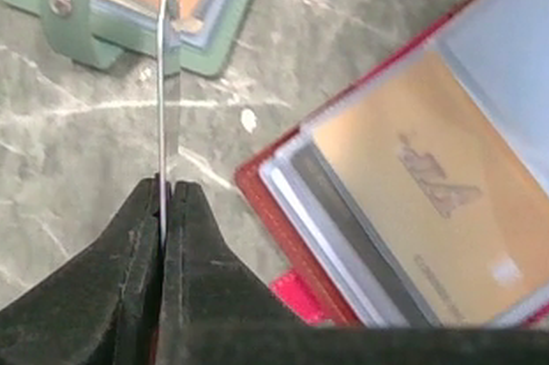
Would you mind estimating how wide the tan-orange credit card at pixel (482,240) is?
Approximately 0.055 m.
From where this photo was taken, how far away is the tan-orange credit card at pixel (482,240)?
Somewhere near 0.258 m.
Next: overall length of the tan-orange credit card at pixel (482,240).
That's around 0.087 m.
